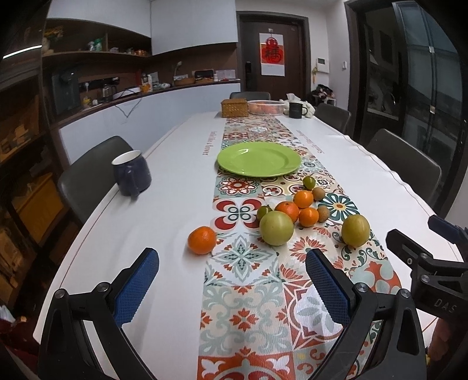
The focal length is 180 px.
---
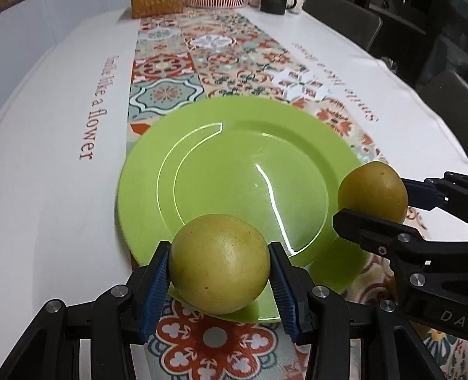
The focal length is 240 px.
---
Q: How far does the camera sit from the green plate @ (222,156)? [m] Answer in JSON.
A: {"result_m": 0.215}
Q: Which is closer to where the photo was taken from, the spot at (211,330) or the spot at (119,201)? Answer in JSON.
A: {"result": "spot at (211,330)"}
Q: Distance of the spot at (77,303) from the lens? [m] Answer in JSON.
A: {"result_m": 0.133}
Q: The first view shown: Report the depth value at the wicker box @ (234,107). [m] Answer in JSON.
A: {"result_m": 0.968}
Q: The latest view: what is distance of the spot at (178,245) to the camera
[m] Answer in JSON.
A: {"result_m": 0.093}
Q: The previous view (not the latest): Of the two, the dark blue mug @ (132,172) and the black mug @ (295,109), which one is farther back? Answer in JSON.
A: {"result": "black mug"}
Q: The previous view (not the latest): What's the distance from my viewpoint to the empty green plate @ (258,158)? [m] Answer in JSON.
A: {"result_m": 0.482}
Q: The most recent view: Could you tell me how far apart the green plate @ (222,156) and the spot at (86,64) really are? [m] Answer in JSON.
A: {"result_m": 0.363}
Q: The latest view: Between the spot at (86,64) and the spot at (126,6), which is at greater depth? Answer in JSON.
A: {"result": "spot at (126,6)"}
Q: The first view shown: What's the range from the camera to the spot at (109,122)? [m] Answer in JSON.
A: {"result_m": 0.924}
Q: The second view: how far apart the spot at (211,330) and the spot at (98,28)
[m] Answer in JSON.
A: {"result_m": 0.780}
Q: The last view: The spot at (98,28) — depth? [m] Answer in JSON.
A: {"result_m": 0.493}
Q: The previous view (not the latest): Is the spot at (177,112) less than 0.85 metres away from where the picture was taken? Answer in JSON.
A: {"result": false}
